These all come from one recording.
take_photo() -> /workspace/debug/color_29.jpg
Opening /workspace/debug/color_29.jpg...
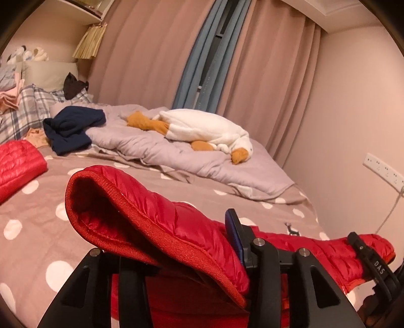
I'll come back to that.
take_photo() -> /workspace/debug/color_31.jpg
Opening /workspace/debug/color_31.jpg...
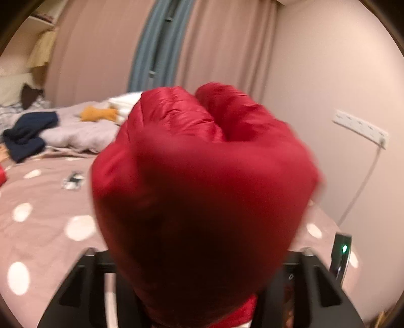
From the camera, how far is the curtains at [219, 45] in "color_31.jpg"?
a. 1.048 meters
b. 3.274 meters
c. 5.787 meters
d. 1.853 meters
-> a
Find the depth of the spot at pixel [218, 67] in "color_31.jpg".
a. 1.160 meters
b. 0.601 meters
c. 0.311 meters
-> a
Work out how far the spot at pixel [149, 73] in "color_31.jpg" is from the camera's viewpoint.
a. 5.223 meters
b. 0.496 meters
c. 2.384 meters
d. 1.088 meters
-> d
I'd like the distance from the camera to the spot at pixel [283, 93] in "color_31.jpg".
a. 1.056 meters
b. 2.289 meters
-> a
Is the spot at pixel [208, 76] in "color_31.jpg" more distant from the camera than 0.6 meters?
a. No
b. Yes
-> b
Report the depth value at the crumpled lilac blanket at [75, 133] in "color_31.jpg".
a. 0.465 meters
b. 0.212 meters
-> a
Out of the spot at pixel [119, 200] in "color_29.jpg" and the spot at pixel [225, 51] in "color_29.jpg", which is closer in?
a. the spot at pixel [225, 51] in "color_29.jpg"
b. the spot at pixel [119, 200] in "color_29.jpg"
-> b
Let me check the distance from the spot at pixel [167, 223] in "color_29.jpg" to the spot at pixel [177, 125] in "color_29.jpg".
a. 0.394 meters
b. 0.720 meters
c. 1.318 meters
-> b
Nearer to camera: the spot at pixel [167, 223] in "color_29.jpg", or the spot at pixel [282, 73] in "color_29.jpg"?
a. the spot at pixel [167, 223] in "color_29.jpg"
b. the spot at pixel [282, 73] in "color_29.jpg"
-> a
